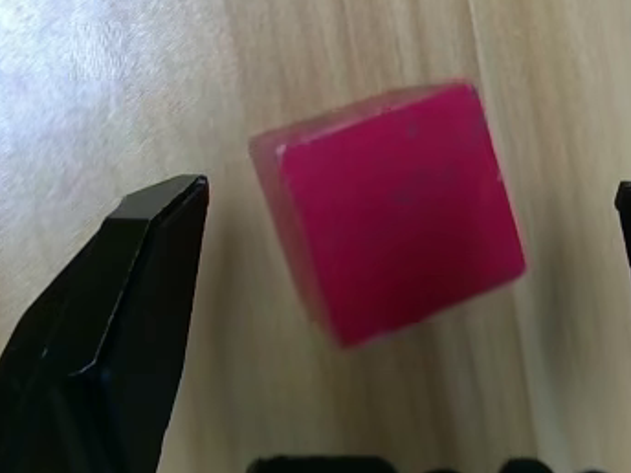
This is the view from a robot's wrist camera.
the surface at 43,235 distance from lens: 154 mm
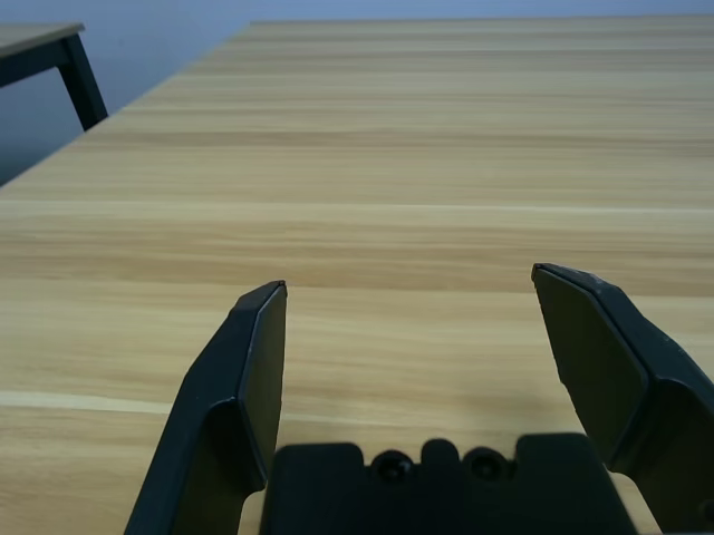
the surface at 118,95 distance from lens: 1074 mm
